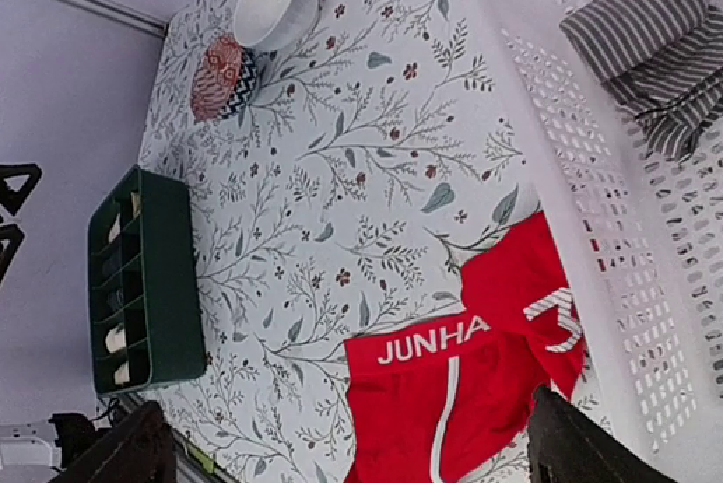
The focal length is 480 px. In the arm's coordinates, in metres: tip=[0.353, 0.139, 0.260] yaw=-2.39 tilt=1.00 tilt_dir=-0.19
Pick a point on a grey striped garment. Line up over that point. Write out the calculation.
Grey striped garment: pixel (660, 53)
Spot straight below the gripper: (607, 341)
Offset right in the image ~ 0.074 m
Offset up in the image ~ 0.170 m
Image right, in the arm's axes = (cos(yaw), sin(yaw)) = (cos(-2.39), sin(-2.39)) = (-0.731, -0.683)
Image up, in the arm's axes = (-sin(yaw), cos(yaw)) = (0.683, -0.731)
Move = offset right * image right + offset up * image up = 0.074 * (-0.731, -0.683) + 0.170 * (0.683, -0.731) = (0.062, -0.175) m
Goal = tip + move = (0.353, 0.139) + (0.062, -0.175) = (0.415, -0.036) m
Distance to move = sqrt(0.062**2 + (-0.175)**2) = 0.186 m
Lined up before moving (within 0.02 m)? 0.186 >= 0.02, so no
